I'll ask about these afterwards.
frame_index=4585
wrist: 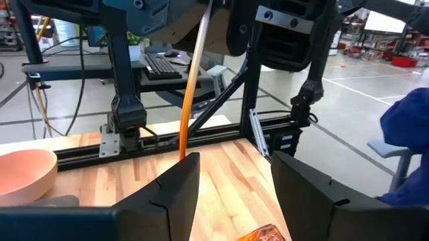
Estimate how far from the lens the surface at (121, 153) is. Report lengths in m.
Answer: 0.60
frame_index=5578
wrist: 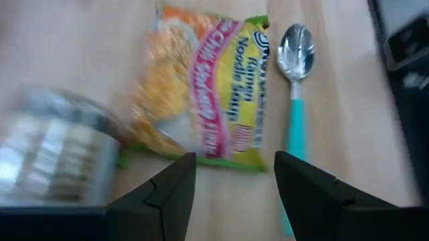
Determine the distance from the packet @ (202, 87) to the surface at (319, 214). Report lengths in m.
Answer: 0.11
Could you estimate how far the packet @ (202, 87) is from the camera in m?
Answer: 0.15
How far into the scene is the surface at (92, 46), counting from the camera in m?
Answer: 0.19
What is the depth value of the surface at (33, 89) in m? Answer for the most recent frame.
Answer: 0.17
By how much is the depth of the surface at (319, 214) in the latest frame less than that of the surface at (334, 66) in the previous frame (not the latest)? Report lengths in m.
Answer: 5.20
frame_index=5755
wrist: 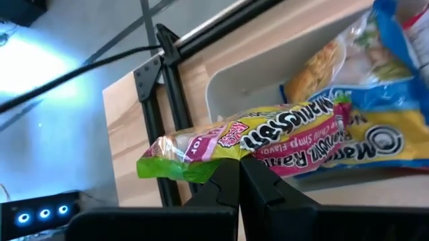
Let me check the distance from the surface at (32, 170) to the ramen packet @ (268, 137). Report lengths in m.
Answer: 2.84
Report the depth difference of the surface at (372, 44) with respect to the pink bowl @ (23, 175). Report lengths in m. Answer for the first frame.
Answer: 4.53
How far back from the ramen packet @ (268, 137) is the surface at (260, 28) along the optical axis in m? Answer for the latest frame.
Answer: 0.19
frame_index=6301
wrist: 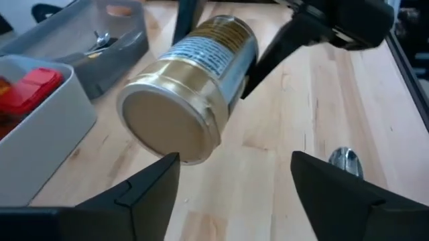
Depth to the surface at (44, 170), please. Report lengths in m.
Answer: 0.25
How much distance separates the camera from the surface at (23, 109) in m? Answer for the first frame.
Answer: 2.68
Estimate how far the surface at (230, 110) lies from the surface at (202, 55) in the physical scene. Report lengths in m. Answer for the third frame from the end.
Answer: 0.05
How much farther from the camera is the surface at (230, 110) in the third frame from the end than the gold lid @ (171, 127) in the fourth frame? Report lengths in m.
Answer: 0.04
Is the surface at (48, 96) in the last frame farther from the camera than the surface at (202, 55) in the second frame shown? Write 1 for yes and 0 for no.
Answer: 1
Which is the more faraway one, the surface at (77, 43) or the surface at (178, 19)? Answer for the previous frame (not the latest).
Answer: surface at (77, 43)
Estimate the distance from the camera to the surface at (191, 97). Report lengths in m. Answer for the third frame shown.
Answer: 0.33
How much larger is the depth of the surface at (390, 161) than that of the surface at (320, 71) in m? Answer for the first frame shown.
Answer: 1.37
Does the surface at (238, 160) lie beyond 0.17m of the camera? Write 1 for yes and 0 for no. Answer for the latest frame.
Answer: 1
